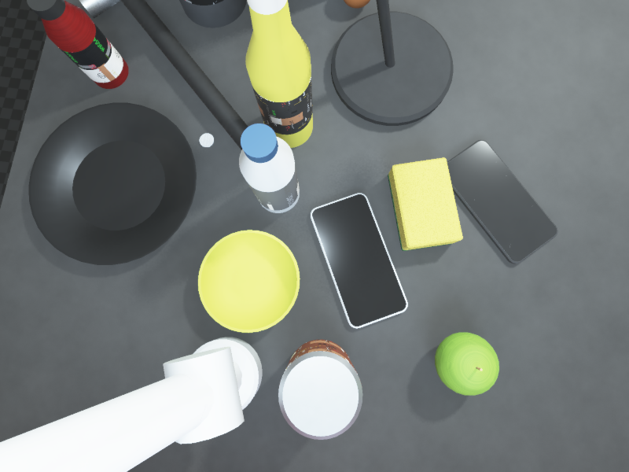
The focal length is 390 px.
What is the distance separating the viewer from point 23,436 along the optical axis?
0.206m

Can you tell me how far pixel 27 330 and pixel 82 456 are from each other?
1.058 feet

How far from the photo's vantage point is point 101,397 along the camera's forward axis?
445 mm

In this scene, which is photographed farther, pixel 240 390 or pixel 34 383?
pixel 34 383

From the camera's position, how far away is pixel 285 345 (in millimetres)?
452

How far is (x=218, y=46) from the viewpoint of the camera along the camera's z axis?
0.514 meters

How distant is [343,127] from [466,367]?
0.310 meters

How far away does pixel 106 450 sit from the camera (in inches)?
8.97

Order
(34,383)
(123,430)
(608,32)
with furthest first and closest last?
(608,32) > (34,383) > (123,430)

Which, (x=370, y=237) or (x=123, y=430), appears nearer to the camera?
(x=123, y=430)

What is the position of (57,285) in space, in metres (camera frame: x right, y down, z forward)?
(-0.308, 0.060, 0.466)

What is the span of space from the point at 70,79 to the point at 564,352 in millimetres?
696

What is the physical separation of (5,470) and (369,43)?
0.515 m

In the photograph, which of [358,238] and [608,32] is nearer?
[358,238]

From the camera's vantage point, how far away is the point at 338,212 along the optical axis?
1.535ft

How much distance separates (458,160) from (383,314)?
0.208 m

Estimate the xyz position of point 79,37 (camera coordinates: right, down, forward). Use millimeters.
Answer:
(-252, -213, 417)

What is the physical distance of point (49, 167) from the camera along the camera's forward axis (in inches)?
18.72

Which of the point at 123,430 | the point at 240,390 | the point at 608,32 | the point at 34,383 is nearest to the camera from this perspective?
the point at 123,430

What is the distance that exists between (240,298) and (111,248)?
163 millimetres

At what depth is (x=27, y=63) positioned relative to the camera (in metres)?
1.529

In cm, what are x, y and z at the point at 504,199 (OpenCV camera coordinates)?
(22.8, -4.4, 46.8)

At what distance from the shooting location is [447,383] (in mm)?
405
